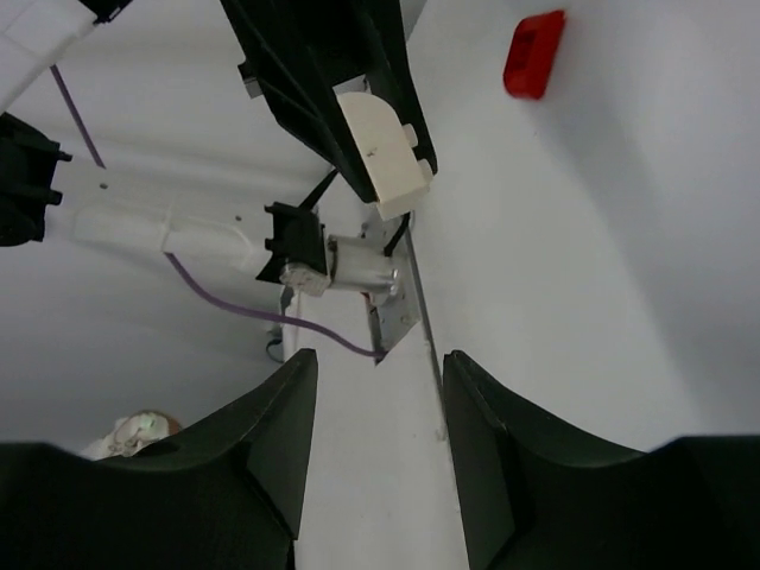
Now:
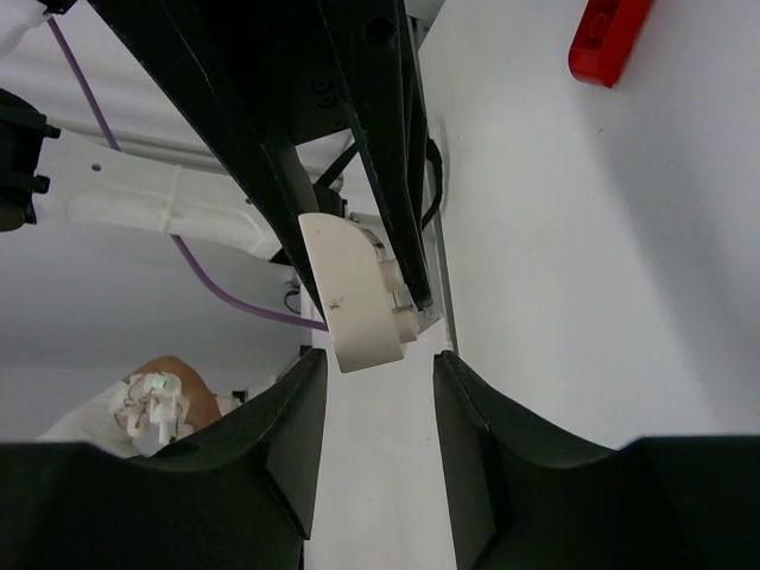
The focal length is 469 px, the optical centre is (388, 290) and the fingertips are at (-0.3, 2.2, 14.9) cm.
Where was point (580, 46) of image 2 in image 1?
[511, 71]
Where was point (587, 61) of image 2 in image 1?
[517, 80]
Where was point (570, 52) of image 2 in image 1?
[504, 76]
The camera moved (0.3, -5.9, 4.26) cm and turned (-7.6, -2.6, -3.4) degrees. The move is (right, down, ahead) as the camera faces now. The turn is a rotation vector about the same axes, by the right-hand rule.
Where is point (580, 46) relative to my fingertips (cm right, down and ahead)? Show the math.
Same point in image 1: (511, 71)
Lens distortion: small
Corrected for the turn = (511, 71) rotated by (7.6, 2.6, 3.4) degrees = (560, -5)
Shift in y = -5 - 46 = -51 px
Pixels from centre = -5 - 290 = -295 px
Depth = (focal length * move down - pixels from centre * move ahead) / shift = (469 * (-5.9) - (-295) * 4.26) / (-51) = (-2767.1 - (-1256.7)) / (-51) = -1510.4 / (-51) = 29.6 cm
Right of the camera ≈ 12.3 cm
Down from the camera ≈ -15.6 cm
Offset = (right, down, depth) - fingertips = (12.3, -15.6, 29.6) - (-0.3, 2.2, 14.9) = (12.6, -17.8, 14.7) cm
Between the fingers? no
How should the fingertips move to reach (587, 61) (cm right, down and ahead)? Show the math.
Same point in image 1: (517, 80)
Lens distortion: small
Corrected for the turn = (517, 80) rotated by (7.6, 2.6, 3.4) degrees = (566, 6)
Shift in y = 6 - 61 = -55 px
Pixels from centre = 6 - 290 = -284 px
Depth = (focal length * move down - pixels from centre * move ahead) / shift = (469 * (-5.9) - (-284) * 4.26) / (-55) = (-2767.1 - (-1209.84)) / (-55) = -1557.26 / (-55) = 28.3 cm
Right of the camera ≈ 12.2 cm
Down from the camera ≈ -14.1 cm
Offset = (right, down, depth) - fingertips = (12.2, -14.1, 28.3) - (-0.3, 2.2, 14.9) = (12.5, -16.3, 13.4) cm
Between the fingers? no
